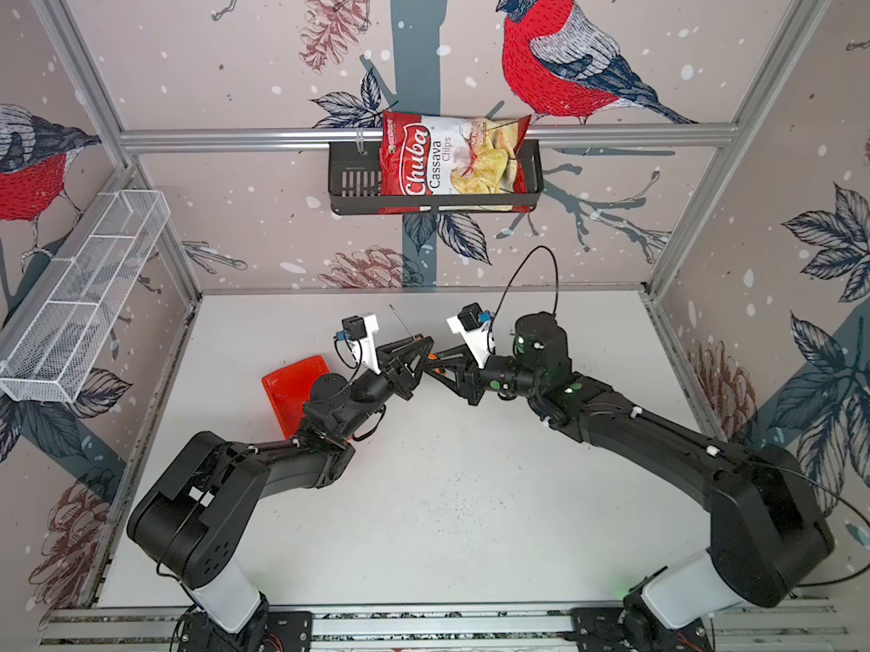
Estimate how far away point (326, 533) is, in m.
0.862
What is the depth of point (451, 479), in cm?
91.4
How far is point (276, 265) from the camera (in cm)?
122.7
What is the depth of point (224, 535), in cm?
46.8
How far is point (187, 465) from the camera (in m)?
0.497
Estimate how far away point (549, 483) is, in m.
0.912
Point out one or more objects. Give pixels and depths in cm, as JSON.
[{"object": "white wire mesh basket", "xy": [94, 285], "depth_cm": 81.5}]
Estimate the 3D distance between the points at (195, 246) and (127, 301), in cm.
40.8
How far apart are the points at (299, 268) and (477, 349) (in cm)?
65.2
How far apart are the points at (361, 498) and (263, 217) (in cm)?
66.2
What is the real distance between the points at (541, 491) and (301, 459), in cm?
50.0
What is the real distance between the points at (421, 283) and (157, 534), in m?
0.908
